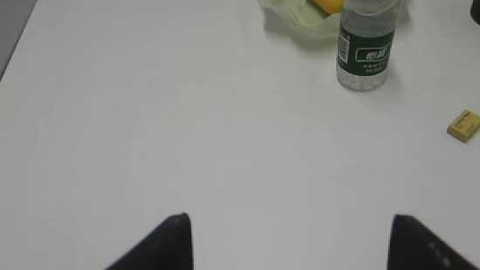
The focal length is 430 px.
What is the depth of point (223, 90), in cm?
51.1
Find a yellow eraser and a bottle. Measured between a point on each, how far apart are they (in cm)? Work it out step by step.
Yellow eraser: pixel (468, 123), depth ≈ 44.4 cm
Bottle: pixel (371, 1), depth ≈ 41.7 cm
Gap in the image plane ≈ 15.8 cm
Depth gap = 44.4 - 41.7 = 2.7 cm
Distance = sqrt(gap in the image plane^2 + depth gap^2) = sqrt(15.8^2 + 2.7^2) = 16.0 cm
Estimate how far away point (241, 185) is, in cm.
42.1
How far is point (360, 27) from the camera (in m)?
0.434
